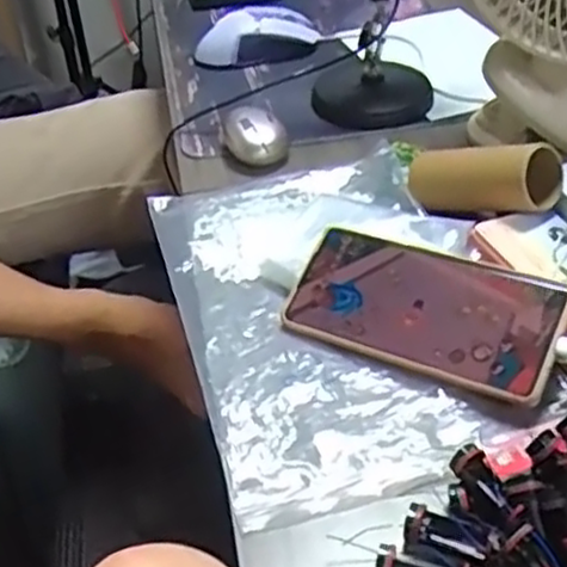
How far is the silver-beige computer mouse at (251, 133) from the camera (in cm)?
69.3
